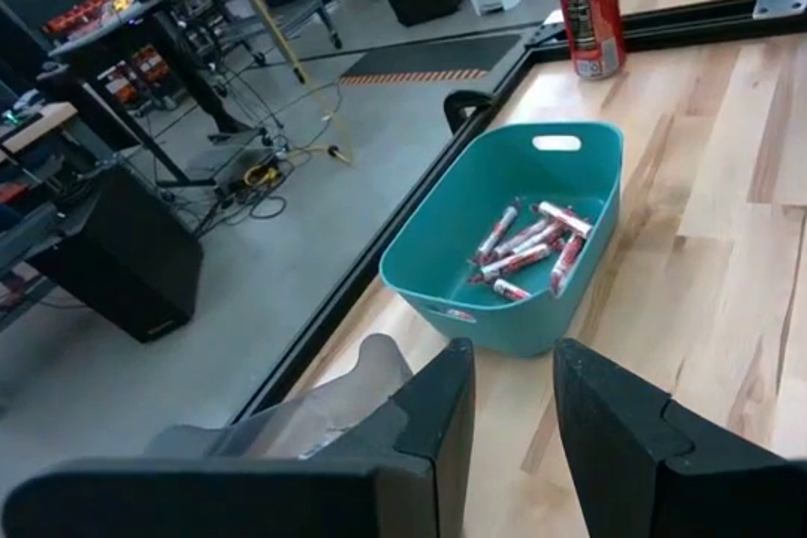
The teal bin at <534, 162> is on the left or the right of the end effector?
right

